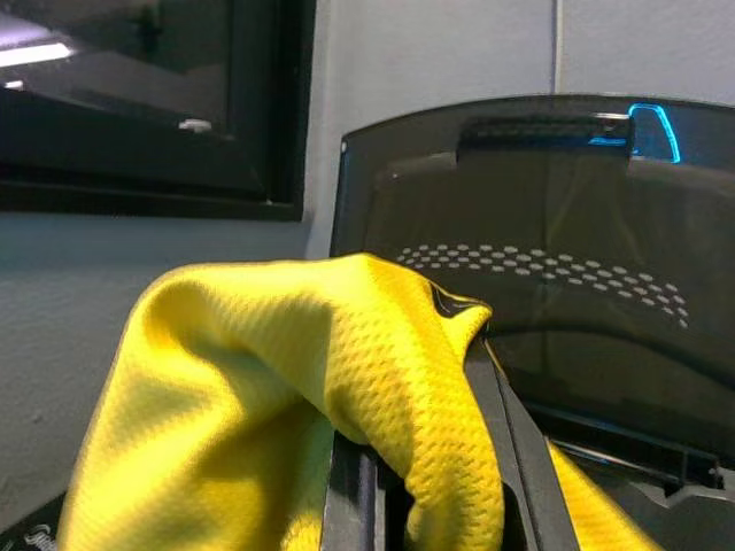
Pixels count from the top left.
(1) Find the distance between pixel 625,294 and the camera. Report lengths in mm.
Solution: 396 mm
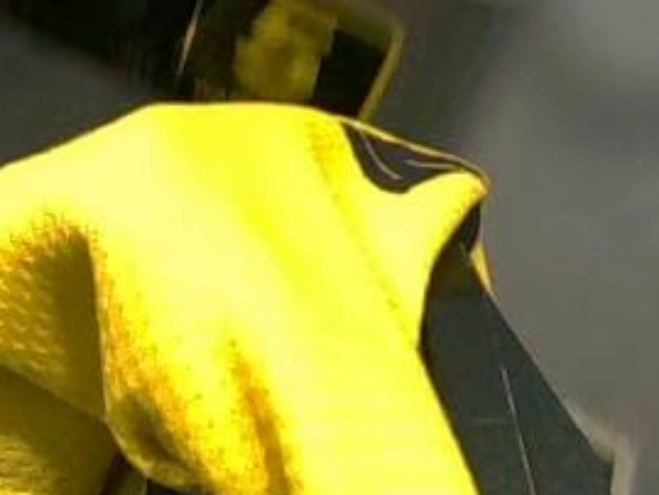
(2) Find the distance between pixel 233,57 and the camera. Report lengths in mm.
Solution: 231 mm
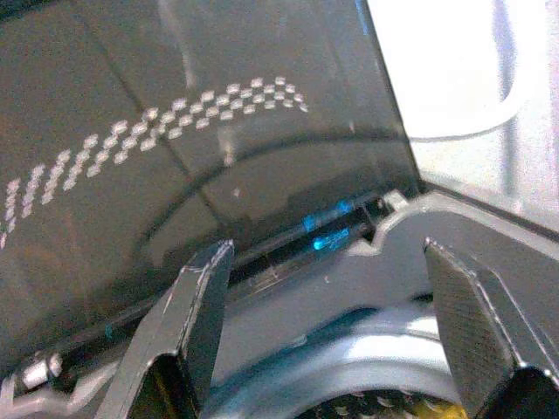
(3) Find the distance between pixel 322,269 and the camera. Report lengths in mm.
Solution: 332 mm
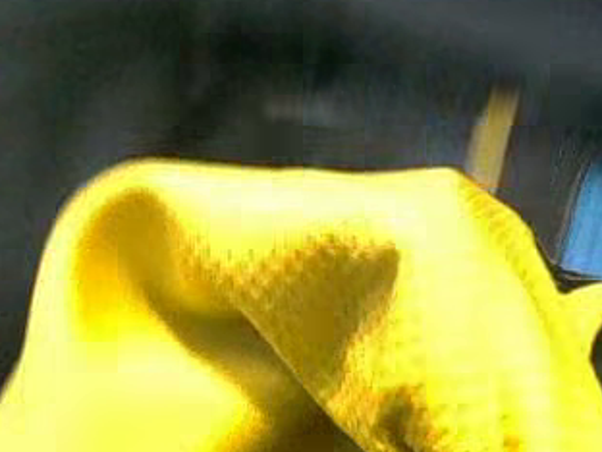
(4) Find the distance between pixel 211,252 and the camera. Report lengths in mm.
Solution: 80 mm
